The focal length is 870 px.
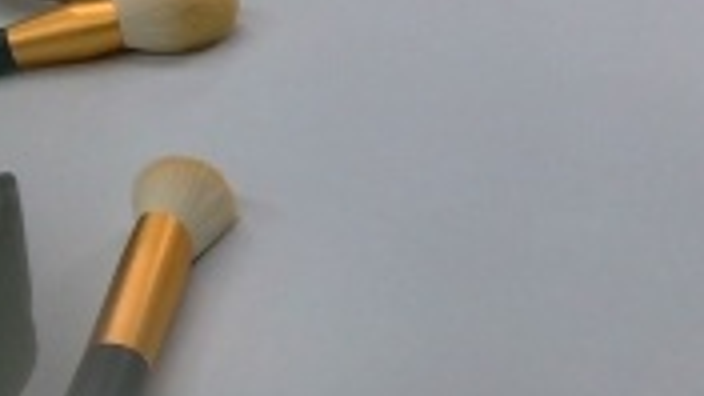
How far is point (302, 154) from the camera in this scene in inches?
12.07

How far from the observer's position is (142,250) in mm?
239

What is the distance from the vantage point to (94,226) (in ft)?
0.914

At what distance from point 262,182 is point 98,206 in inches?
2.13

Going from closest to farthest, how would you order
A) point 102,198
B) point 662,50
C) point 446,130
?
point 102,198 < point 446,130 < point 662,50

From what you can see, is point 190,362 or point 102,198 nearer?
point 190,362

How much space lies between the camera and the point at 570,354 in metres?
0.225

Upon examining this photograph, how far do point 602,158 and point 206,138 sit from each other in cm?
14.1

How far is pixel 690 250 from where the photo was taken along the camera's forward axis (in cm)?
25.5

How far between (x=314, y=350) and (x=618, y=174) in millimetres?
122

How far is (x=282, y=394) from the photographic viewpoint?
0.722 ft

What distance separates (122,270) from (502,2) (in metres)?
0.240

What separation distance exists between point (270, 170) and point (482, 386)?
0.379 feet

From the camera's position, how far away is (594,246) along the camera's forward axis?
0.259m

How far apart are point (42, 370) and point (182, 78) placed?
15.8 cm

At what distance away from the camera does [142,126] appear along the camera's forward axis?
0.326 metres

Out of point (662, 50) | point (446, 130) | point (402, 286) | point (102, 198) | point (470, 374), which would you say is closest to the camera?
point (470, 374)

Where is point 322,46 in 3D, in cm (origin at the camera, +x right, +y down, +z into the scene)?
(-1.3, -6.6, 37.3)

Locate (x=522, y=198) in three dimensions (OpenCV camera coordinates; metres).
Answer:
(0.055, 0.000, 0.280)

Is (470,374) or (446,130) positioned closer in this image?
(470,374)

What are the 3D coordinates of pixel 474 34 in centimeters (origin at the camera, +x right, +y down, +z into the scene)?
(5.3, -7.2, 37.6)

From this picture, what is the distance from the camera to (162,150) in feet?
1.025

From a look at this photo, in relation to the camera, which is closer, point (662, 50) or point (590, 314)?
point (590, 314)
